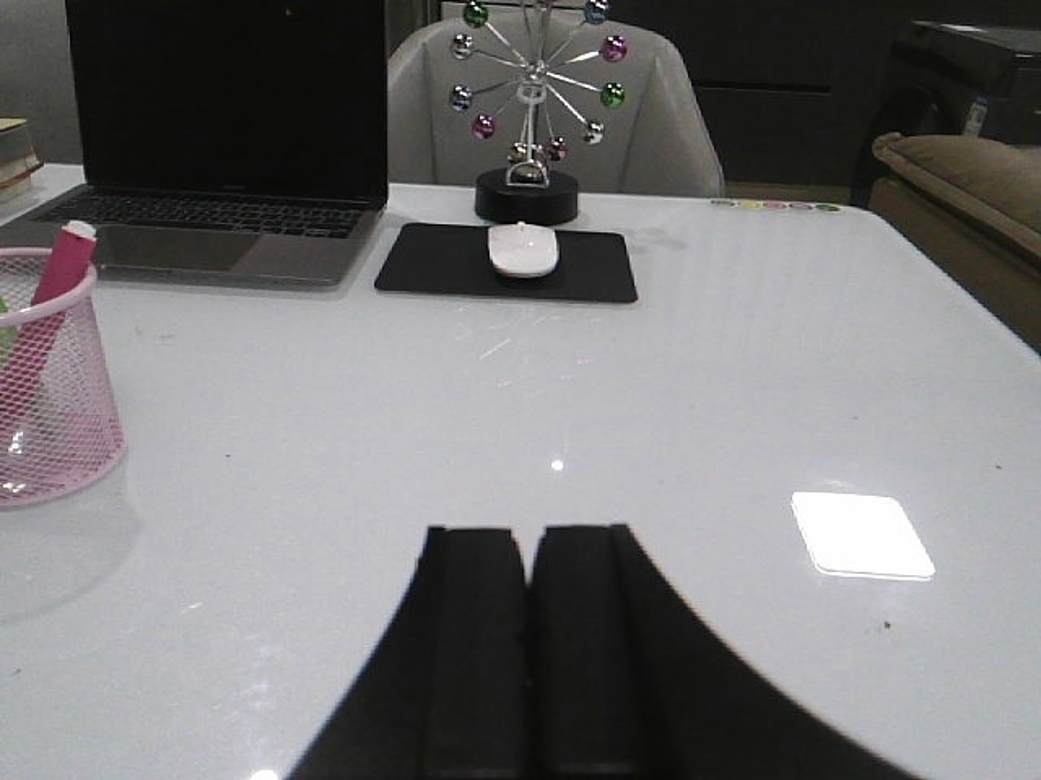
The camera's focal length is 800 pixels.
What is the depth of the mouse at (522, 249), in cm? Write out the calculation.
True size ≈ 5.6 cm
Edge pixels: (488, 249), (557, 249)
Apparent size = 557 - 488 = 69 px
Depth = focal length · true size / apparent size = 800 · 5.6 / 69 = 64.9 cm
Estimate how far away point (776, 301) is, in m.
0.639
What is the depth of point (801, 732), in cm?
7.0
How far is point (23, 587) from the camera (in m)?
0.339
